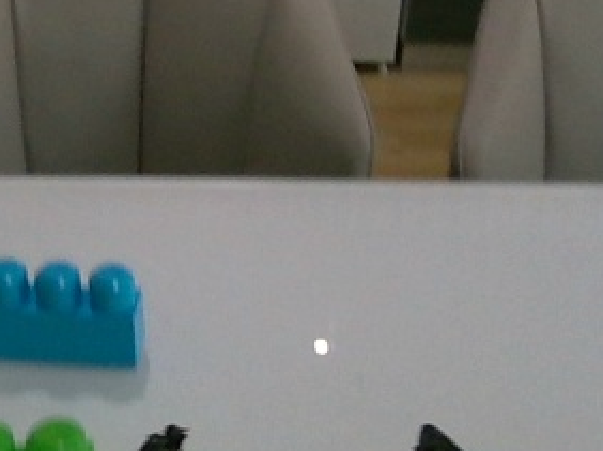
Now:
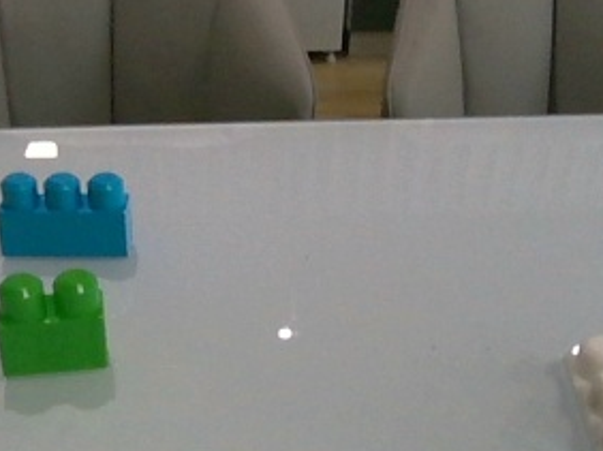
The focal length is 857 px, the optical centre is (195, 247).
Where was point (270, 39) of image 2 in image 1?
[323, 79]
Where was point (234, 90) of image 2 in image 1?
[278, 136]
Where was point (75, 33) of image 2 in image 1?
[101, 62]
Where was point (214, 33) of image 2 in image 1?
[259, 68]
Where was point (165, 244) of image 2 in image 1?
[183, 348]
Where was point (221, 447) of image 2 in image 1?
out of view
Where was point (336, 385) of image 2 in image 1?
out of view
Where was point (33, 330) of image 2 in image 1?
out of view
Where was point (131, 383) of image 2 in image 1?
out of view
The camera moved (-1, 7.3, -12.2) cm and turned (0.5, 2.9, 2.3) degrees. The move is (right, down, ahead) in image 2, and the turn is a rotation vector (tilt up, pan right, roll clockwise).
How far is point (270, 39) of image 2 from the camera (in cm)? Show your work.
Match in image 1: (323, 79)
Lens distortion: small
With the camera's turn undone = (323, 79) rotated by (-0.5, -2.9, -2.3) degrees = (272, 84)
Shift in y = 84 - 39 = 45 px
Pixels from centre = 84 - 247 = -163 px
Depth = (focal length × move down - pixels from centre × move ahead) / shift = (857 × 7.3 - (-163) × (-12.2)) / 45 = (6256.1 - 1988.6) / 45 = 4267.5 / 45 = 94.8 cm
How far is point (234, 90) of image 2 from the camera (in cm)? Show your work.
Match in image 1: (278, 136)
Lens distortion: small
With the camera's turn undone = (278, 136) rotated by (-0.5, -2.9, -2.3) degrees = (230, 142)
Shift in y = 142 - 90 = 52 px
Pixels from centre = 142 - 247 = -105 px
Depth = (focal length × move down - pixels from centre × move ahead) / shift = (857 × 7.3 - (-105) × (-12.2)) / 52 = (6256.1 - 1281) / 52 = 4975.1 / 52 = 95.7 cm
